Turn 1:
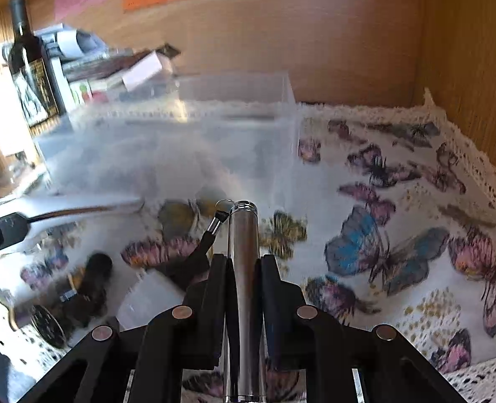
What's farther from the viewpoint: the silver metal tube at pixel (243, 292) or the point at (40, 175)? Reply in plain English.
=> Checking the silver metal tube at pixel (243, 292) against the point at (40, 175), the farther from the camera turns out to be the point at (40, 175).
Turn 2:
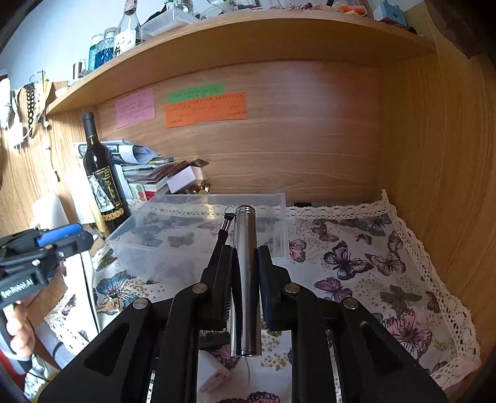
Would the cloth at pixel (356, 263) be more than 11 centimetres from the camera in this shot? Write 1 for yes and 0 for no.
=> 1
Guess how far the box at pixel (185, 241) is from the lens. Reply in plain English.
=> The box at pixel (185, 241) lies at roughly 33.9 centimetres from the camera.
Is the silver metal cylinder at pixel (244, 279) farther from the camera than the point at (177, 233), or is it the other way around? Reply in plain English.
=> Of the silver metal cylinder at pixel (244, 279) and the point at (177, 233), the one sitting further away is the point at (177, 233).
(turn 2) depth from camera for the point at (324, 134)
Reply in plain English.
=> The depth at the point at (324, 134) is 37.6 centimetres.
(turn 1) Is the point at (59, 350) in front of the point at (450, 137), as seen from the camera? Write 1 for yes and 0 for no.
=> 1
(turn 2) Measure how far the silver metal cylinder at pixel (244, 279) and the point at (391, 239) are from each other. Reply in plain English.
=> The Euclidean distance from the silver metal cylinder at pixel (244, 279) to the point at (391, 239) measures 33.0 centimetres.
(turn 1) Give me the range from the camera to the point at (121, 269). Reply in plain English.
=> The point at (121, 269) lies at roughly 16.5 centimetres from the camera.
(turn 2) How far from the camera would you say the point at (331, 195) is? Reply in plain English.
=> From the lens, the point at (331, 195) is about 43.7 centimetres away.
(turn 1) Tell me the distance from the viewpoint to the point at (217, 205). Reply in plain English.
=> The distance between the lens and the point at (217, 205) is 20.9 centimetres.
